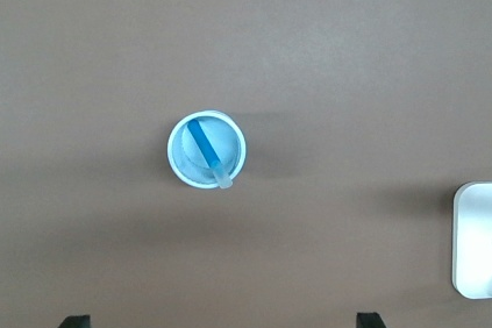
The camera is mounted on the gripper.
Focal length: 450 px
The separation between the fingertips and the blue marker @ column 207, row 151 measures 40 centimeters.
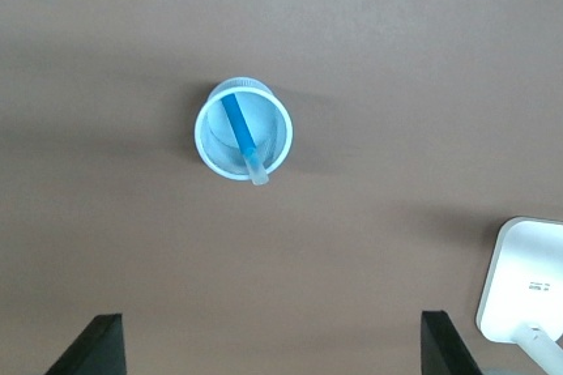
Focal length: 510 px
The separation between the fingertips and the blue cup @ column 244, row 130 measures 35 centimeters.
